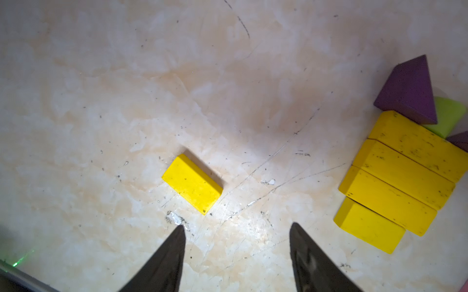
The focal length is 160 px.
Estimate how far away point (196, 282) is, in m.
0.198
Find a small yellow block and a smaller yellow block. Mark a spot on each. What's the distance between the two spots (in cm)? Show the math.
Small yellow block: at (373, 193), depth ≈ 17.1 cm
Smaller yellow block: at (358, 220), depth ≈ 17.4 cm
Difference across the image ≈ 3.1 cm
Depth difference = 17.4 − 17.1 = 0.3 cm
Distance = √(difference across the image² + depth difference²) = √(3.1² + 0.3²) = 3.1 cm
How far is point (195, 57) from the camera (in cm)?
17.9
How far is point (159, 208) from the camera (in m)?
0.193
